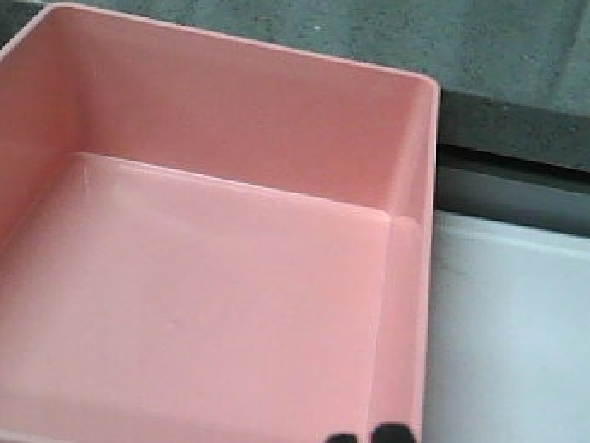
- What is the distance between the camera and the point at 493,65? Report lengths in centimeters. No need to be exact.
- 57 cm
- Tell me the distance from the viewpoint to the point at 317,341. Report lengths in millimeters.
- 465 mm
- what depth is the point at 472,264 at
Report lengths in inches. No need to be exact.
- 22 in
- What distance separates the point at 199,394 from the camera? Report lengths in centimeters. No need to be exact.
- 42 cm
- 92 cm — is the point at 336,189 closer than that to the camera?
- yes
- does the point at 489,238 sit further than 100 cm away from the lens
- no
